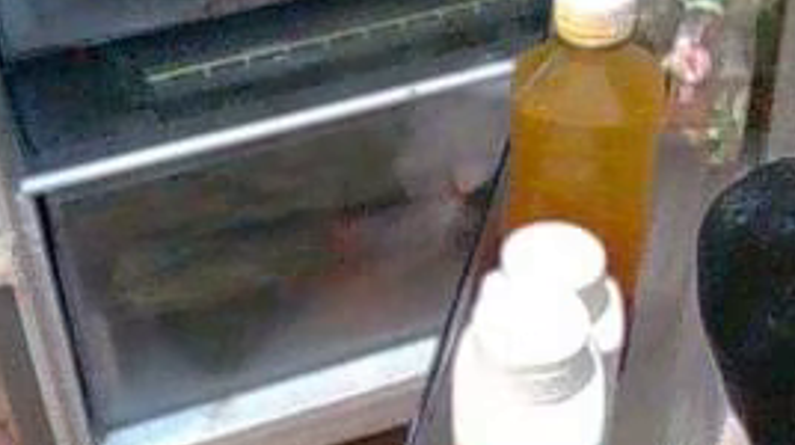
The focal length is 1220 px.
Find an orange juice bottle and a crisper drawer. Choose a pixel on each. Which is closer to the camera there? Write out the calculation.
Orange juice bottle: at (588, 90), depth ≈ 46.8 cm
Crisper drawer: at (259, 283), depth ≈ 83.8 cm
Compare the depths: 46.8 < 83.8
Closer: orange juice bottle
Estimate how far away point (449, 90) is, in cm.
75.7
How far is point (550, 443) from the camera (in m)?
0.410
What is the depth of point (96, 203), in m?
0.736
